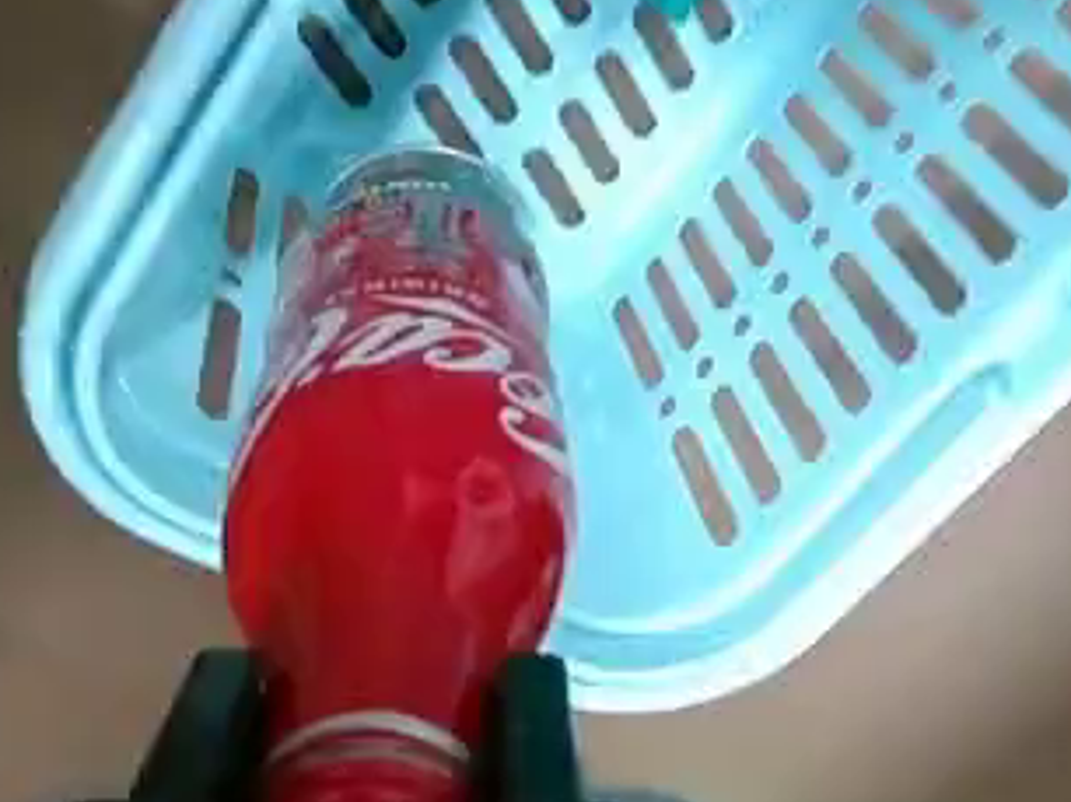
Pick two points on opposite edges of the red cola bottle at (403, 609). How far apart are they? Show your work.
True size: about 4.0 cm
Edges: (228, 577), (541, 635)
Size in the image = sqrt((541 - 228)^2 + (635 - 577)^2) = 318 px
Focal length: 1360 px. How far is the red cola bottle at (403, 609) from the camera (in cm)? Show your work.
Depth = focal length * true size / size in the image = 1360 * 4.0 / 318 = 17.1 cm
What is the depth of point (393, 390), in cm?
18.4
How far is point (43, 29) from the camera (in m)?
0.453
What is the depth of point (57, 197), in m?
0.486
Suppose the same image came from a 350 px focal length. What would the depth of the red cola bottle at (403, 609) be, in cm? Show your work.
Depth = focal length * true size / size in the image = 350 * 4.0 / 318 = 4.4 cm
